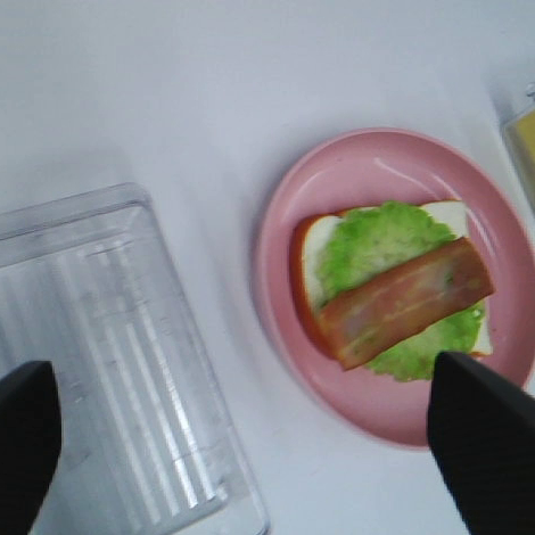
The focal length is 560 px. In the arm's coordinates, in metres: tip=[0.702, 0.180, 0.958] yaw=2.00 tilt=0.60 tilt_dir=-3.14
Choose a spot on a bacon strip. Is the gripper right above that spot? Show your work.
Bacon strip: pixel (378, 313)
Where the gripper would land: (129, 366)
Offset right in the picture ≈ 0.147 m
Offset up in the picture ≈ 0.033 m
Picture right, in the arm's axes = (cos(yaw), sin(yaw)) = (cos(2.00), sin(2.00)) = (-0.416, 0.909)
Picture up, in the arm's axes = (-sin(yaw), cos(yaw)) = (-0.909, -0.416)
Move = offset right * picture right + offset up * picture up = 0.147 * (-0.416, 0.909) + 0.033 * (-0.909, -0.416) = (-0.091, 0.120) m
New position = tip + move = (0.702, 0.180) + (-0.091, 0.120) = (0.611, 0.300) m
Length of the move = sqrt((-0.091)^2 + 0.120^2) = 0.151 m
Lined up (within 0.02 m)? 0.151 >= 0.02, so no
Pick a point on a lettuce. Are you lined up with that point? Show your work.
Lettuce: pixel (373, 239)
Where the gripper would land: (129, 366)
Offset right in the picture ≈ 0.151 m
Offset up in the picture ≈ 0.082 m
Picture right, in the arm's axes = (cos(yaw), sin(yaw)) = (cos(2.00), sin(2.00)) = (-0.416, 0.909)
Picture up, in the arm's axes = (-sin(yaw), cos(yaw)) = (-0.909, -0.416)
Move = offset right * picture right + offset up * picture up = 0.151 * (-0.416, 0.909) + 0.082 * (-0.909, -0.416) = (-0.137, 0.103) m
New position = tip + move = (0.702, 0.180) + (-0.137, 0.103) = (0.565, 0.283) m
Length of the move = sqrt((-0.137)^2 + 0.103^2) = 0.171 m
Lined up (within 0.02 m)? 0.171 >= 0.02, so no
